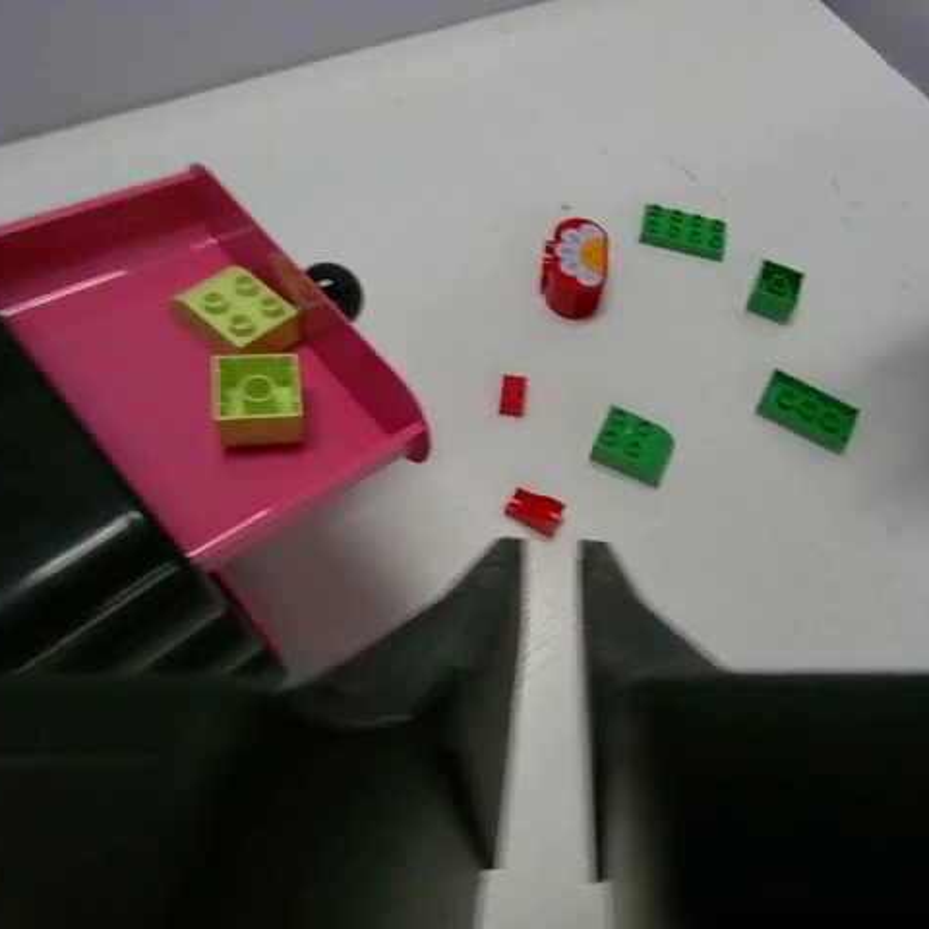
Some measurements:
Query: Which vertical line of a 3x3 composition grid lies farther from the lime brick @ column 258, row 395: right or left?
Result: right
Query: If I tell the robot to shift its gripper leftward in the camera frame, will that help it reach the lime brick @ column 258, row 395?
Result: yes
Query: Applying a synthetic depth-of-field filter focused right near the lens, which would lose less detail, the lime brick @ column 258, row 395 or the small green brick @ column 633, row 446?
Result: the lime brick
